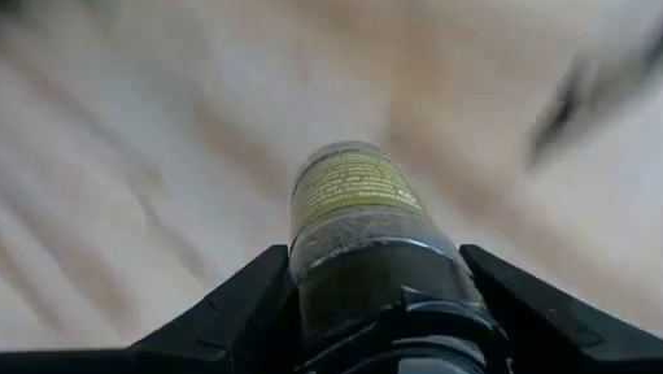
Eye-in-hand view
Could you work out the distance between the dark jar at [356, 216] and pixel [293, 27], in cm? Roughly is fine. Don't use digits.
Answer:
Thirty-one centimetres
How far is the dark jar at [356, 216] from me, looking through this camera, in cm? Roughly is fine. Don't use digits.
Answer:
Nine centimetres
80 centimetres — is pixel [192, 24] closer than that to the camera? Yes or no?
Answer:
Yes
Pixel [147, 37] — depth, in cm? Roughly is fine. Don't use digits.
Answer:
Thirty-eight centimetres
Camera-to-pixel [31, 268] range, in cm? Roughly is fine. Don't use digits.
Answer:
Thirty-eight centimetres
